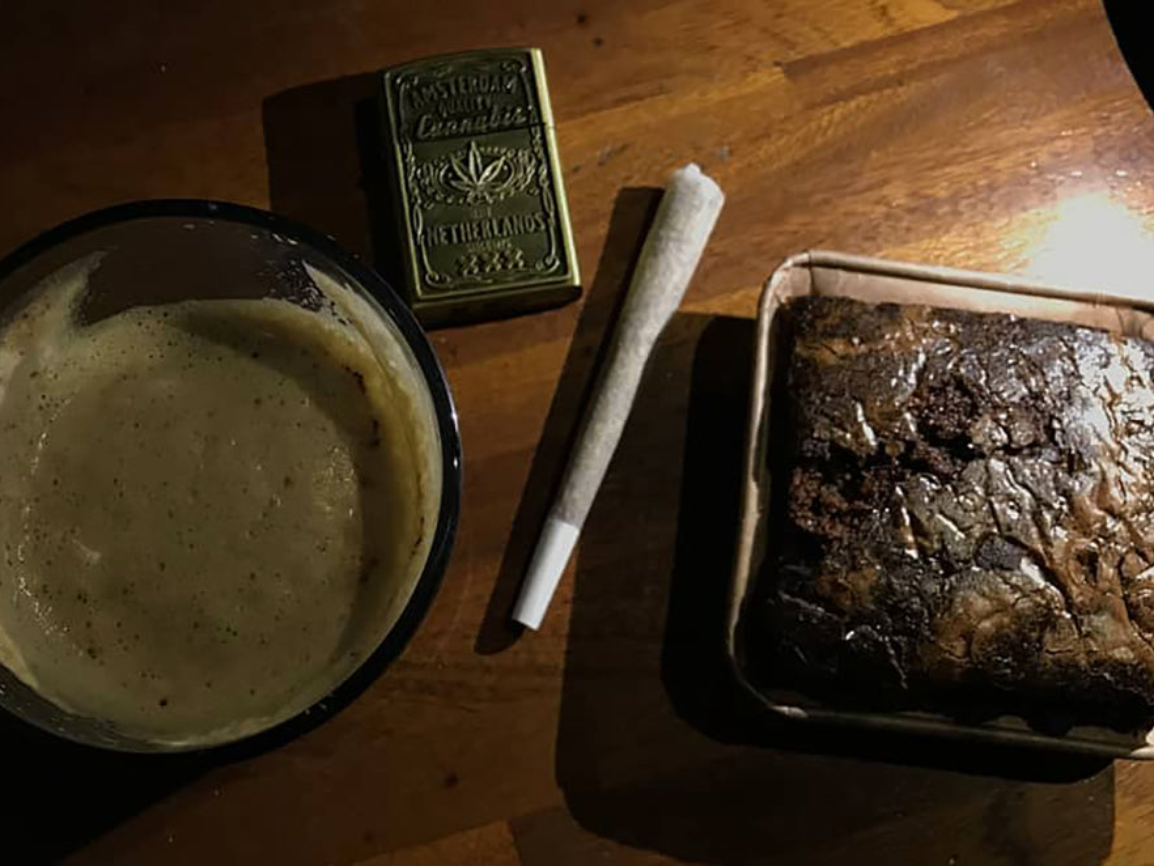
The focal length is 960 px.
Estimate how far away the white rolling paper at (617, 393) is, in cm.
21.0
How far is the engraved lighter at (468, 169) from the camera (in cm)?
21.0
